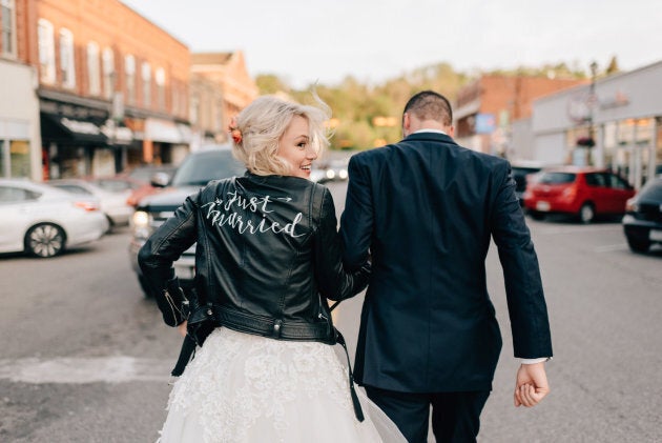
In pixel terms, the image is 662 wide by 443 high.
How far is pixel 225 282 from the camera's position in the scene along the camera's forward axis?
2412mm

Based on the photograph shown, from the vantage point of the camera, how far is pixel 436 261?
8.15 feet

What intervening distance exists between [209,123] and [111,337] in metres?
45.3

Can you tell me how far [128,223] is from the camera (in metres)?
17.7

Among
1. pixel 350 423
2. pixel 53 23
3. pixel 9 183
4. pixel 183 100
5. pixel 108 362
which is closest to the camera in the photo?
pixel 350 423

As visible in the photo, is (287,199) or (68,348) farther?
(68,348)

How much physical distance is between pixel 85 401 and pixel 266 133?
3235mm

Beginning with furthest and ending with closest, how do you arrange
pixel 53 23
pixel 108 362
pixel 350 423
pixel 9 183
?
pixel 53 23
pixel 9 183
pixel 108 362
pixel 350 423

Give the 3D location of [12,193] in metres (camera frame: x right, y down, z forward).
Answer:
(-6.19, -0.55, 12.45)

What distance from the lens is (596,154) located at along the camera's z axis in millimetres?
31859

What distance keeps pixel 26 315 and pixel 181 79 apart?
36.3 m

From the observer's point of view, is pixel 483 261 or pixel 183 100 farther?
pixel 183 100

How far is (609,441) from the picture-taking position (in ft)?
12.9

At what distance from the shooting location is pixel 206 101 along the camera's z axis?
1939 inches

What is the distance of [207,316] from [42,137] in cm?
2383

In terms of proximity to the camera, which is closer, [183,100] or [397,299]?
[397,299]

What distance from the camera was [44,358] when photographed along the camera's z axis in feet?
18.8

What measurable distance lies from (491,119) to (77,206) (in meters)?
61.5

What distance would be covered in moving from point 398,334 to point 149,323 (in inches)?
198

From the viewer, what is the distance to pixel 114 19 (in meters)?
30.4

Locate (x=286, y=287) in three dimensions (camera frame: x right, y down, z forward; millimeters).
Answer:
(-164, 243, 2354)

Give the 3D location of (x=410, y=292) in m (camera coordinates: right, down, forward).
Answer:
(0.31, 0.27, 2.50)

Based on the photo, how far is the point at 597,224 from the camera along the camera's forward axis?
18594 mm
